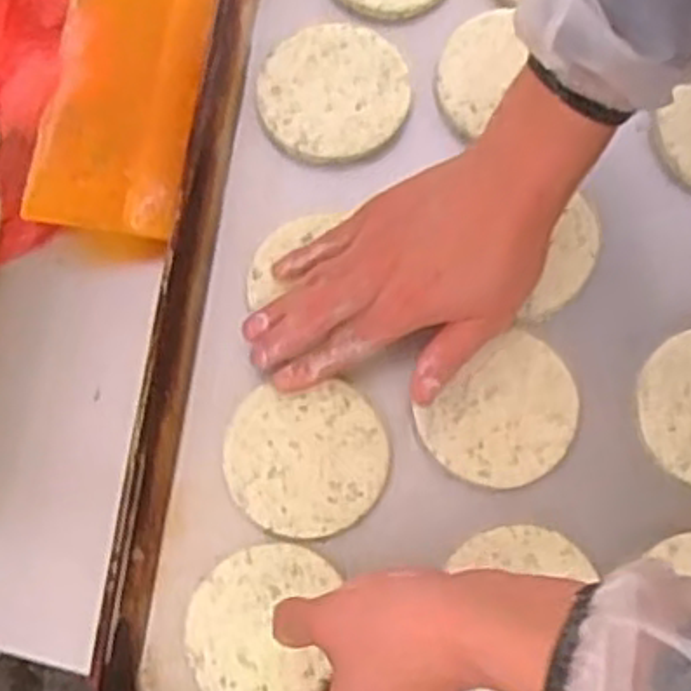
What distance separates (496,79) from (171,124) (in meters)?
0.21

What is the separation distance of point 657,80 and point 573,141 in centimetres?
5.2

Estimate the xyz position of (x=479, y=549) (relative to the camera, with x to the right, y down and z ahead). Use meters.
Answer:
(0.077, 0.117, 0.571)

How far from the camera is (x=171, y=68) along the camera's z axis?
635 millimetres

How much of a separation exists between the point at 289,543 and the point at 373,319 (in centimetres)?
13.7

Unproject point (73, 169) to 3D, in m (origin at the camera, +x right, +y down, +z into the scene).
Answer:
(-0.161, -0.104, 0.598)

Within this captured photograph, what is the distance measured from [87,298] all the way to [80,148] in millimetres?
92

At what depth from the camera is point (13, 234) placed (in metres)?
0.62

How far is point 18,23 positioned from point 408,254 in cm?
27.5

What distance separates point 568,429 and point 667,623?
0.20 meters

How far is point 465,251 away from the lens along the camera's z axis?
1.800 feet

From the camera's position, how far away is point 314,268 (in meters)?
0.59

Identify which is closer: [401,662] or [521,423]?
[401,662]

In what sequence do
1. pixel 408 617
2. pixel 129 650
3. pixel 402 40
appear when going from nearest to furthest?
1. pixel 408 617
2. pixel 129 650
3. pixel 402 40

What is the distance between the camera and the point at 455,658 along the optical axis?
16.80 inches

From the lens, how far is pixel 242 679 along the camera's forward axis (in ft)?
1.79

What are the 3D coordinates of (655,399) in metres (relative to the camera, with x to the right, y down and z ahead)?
(0.184, 0.032, 0.594)

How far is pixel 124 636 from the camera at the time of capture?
1.765 feet

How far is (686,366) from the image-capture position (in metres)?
0.59

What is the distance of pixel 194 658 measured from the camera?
55.7cm

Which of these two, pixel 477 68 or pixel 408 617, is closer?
pixel 408 617

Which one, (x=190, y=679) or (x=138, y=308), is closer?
(x=190, y=679)

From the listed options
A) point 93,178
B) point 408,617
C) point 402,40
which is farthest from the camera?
point 402,40
